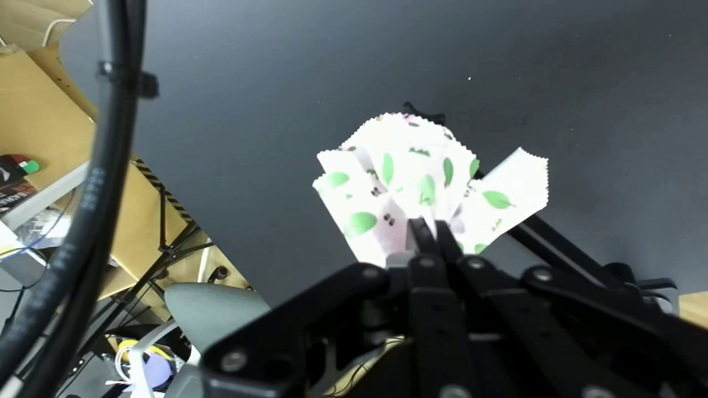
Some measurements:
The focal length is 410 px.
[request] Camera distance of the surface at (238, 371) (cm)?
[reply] 8.2
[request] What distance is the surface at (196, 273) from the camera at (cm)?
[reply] 196.2
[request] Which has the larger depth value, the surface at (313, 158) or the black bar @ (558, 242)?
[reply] surface at (313, 158)
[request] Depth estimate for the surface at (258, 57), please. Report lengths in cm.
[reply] 51.1
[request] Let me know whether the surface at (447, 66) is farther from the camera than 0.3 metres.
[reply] yes
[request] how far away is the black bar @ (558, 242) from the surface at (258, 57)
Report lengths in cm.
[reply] 40.4
